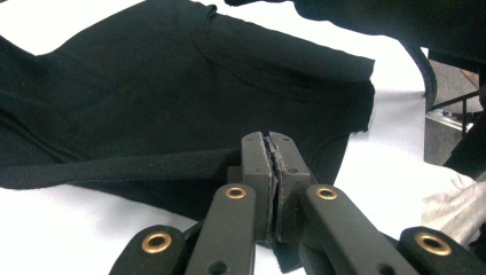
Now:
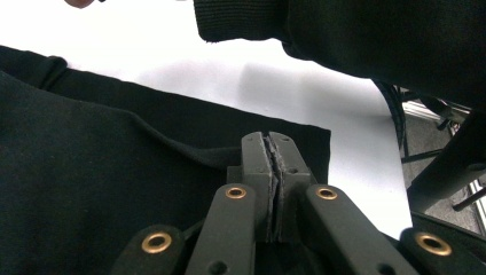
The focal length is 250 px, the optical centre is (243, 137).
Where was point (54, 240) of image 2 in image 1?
[216, 77]
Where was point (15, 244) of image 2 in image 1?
[200, 75]
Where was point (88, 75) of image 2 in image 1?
[227, 17]
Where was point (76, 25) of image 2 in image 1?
out of view
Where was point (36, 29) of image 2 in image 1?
out of view
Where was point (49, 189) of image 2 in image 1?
[212, 59]
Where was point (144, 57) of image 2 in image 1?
[257, 13]
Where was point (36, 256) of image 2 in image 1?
[209, 80]
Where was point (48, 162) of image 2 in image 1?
[210, 49]
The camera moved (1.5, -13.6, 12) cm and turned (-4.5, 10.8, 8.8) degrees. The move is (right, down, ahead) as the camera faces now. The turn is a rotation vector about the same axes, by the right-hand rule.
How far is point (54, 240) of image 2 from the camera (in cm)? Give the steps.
Match in image 1: (216, 77)
Lens distortion: small
Without the rotation = (216, 77) rotated by (4.5, -10.8, -8.8) degrees = (154, 62)
Disparity in y = 62 - 240 = -178 px
Pixels from centre = 62 - 137 = -75 px
Depth = (focal length × move down - pixels from centre × move ahead) / disparity = (250 × (-13.6) - (-75) × 12) / (-178) = (-3400 - (-900)) / (-178) = -2500 / (-178) = 14.0 cm
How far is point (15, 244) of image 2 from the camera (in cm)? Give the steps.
Match in image 1: (200, 75)
Lens distortion: small
Without the rotation = (200, 75) rotated by (4.5, -10.8, -8.8) degrees = (136, 61)
Disparity in y = 61 - 244 = -183 px
Pixels from centre = 61 - 137 = -76 px
Depth = (focal length × move down - pixels from centre × move ahead) / disparity = (250 × (-13.6) - (-76) × 12) / (-183) = (-3400 - (-912)) / (-183) = -2488 / (-183) = 13.6 cm
